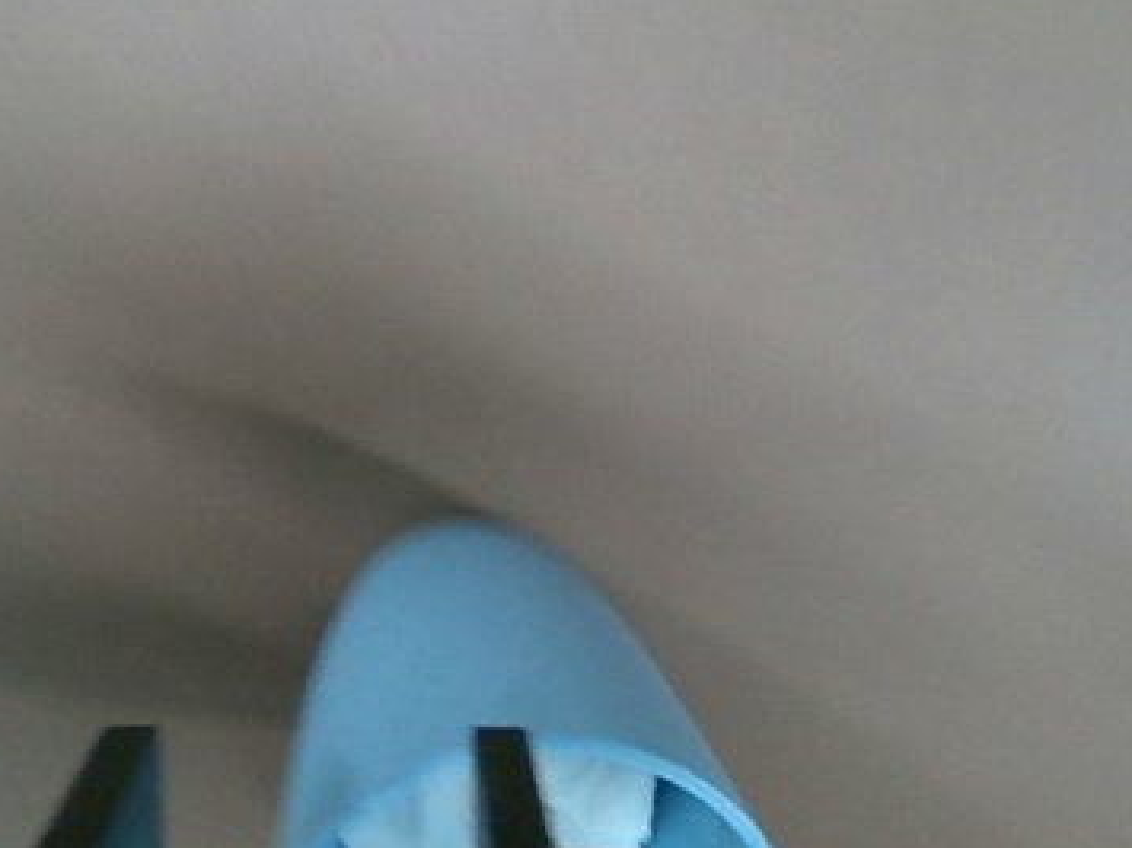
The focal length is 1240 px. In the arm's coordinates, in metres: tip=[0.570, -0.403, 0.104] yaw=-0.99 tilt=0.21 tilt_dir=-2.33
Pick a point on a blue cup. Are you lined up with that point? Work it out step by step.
Blue cup: pixel (467, 632)
Spot straight below the gripper: (316, 469)
Error right in the picture ≈ 0.026 m
Error up in the picture ≈ -0.004 m
Picture right, in the arm's axes = (cos(yaw), sin(yaw)) = (cos(-0.99), sin(-0.99)) = (0.549, -0.836)
Picture up, in the arm's axes = (-sin(yaw), cos(yaw)) = (0.836, 0.549)
Move = error right × picture right + error up × picture up = 0.026 × (0.549, -0.836) + (-0.004) × (0.836, 0.549) = (0.011, -0.024) m
Goal = tip + move = (0.570, -0.403) + (0.011, -0.024) = (0.581, -0.427) m
Length of the move = √(0.011² + (-0.024)²) = 0.026 m
Lined up (within 0.02 m)? 0.026 ≥ 0.02, so no
